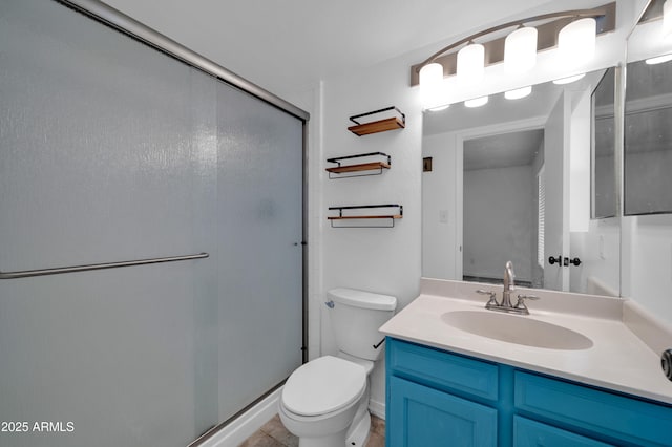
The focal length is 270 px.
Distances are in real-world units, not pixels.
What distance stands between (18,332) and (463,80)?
2.05 meters

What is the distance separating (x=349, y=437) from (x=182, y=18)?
2357mm

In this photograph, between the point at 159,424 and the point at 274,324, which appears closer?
the point at 159,424

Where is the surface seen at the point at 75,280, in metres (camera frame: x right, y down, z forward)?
(-0.95, 0.21, 0.98)

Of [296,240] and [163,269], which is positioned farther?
[296,240]

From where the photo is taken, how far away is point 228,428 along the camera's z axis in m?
1.48

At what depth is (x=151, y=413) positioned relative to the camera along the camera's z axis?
3.90ft

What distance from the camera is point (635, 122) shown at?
976 mm

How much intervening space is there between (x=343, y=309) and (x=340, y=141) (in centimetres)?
111

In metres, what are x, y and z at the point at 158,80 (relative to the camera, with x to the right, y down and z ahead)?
(-0.79, -0.64, 1.21)

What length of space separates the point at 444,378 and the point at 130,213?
4.52ft

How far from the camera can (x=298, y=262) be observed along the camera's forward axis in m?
2.01

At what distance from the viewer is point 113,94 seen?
3.51ft

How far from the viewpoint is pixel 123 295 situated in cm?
110

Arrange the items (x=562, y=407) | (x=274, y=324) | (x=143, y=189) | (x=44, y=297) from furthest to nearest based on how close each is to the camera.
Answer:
(x=274, y=324)
(x=143, y=189)
(x=44, y=297)
(x=562, y=407)

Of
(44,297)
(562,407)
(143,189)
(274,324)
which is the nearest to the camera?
(562,407)

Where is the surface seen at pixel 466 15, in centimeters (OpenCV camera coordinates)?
(63, -101, 131)

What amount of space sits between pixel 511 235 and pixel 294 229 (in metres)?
1.34

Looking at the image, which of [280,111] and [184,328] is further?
[280,111]

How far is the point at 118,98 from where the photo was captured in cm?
108

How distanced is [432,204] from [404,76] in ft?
2.58

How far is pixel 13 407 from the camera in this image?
0.86 metres

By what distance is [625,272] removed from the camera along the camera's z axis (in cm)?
110
